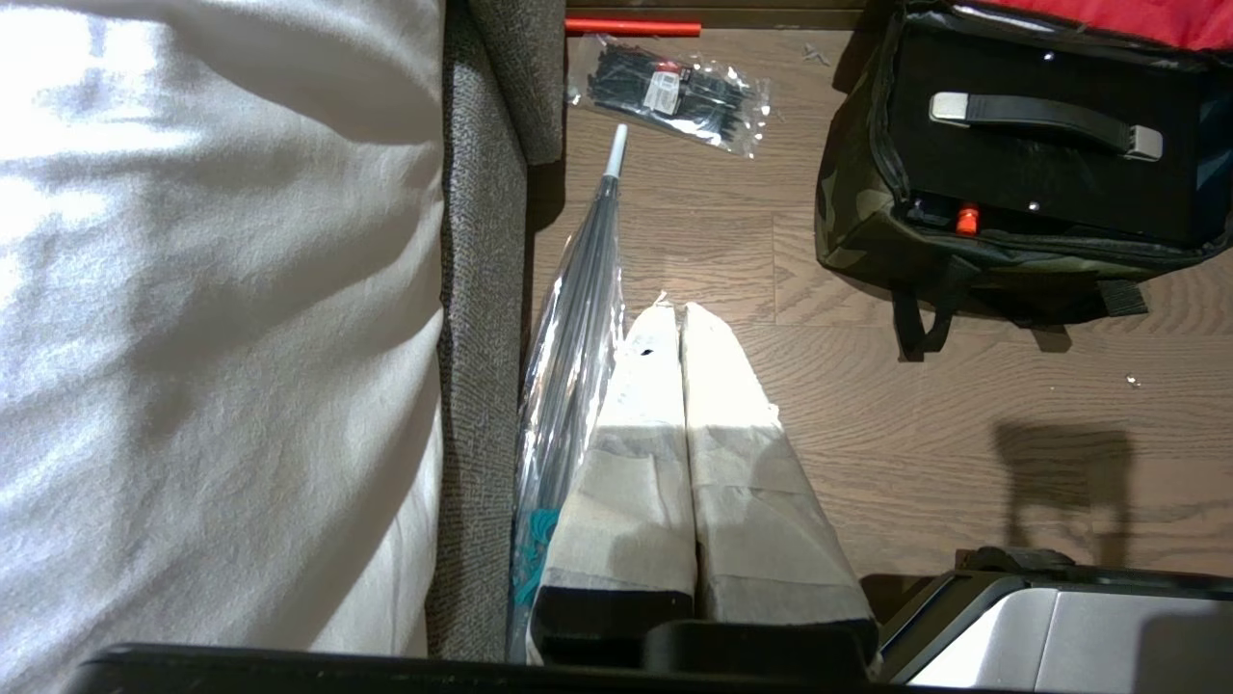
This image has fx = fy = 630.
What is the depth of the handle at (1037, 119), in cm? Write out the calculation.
Actual span ~ 20.6 cm
Opposite edges: (931, 99), (1163, 143)
Span in the image = sqrt((1163 - 931)**2 + (143 - 99)**2) = 236 px
Distance = focal length * actual span / span in the image = 630 * 20.6 / 236 = 55.0 cm
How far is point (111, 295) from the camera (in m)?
0.14
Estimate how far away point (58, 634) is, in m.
0.12
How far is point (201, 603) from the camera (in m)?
0.16
